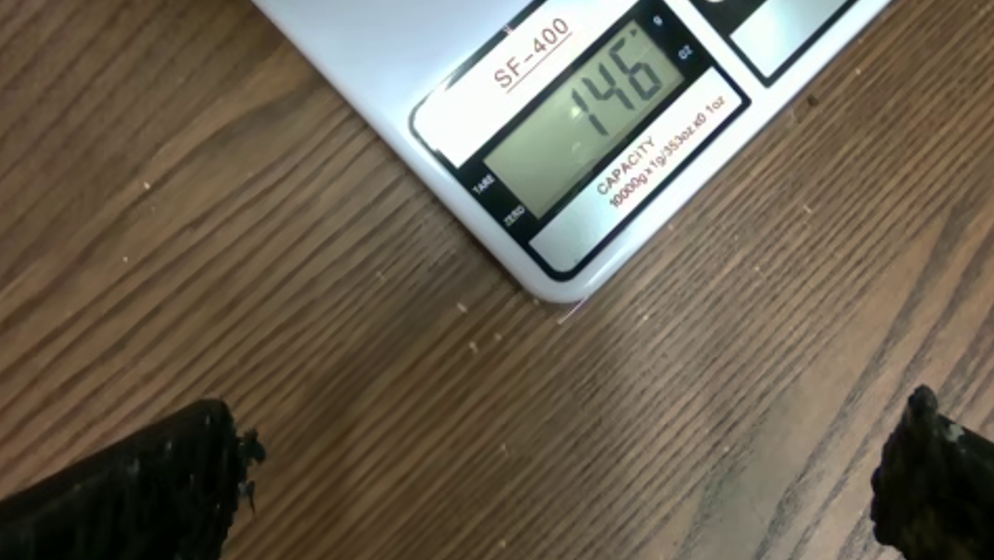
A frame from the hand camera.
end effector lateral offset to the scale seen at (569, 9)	1 mm left
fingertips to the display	97 mm
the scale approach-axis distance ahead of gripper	99 mm
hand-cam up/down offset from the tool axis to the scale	41 mm up
